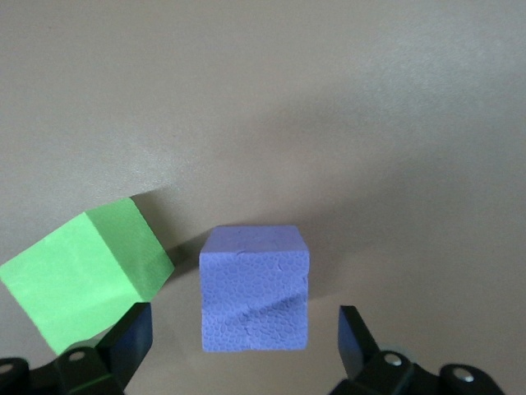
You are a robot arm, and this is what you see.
In image terms, which way, right or left, should the gripper shift to go from the purple block seen at [252, 267] over to the green block seen at [76, 281]?
(A) right (B) left
Answer: B
Suppose a bug flipped the camera feed horizontally. Would the purple block seen at [252, 267] then show up to the left or right of the green block seen at [76, 281]?
(A) left (B) right
Answer: A
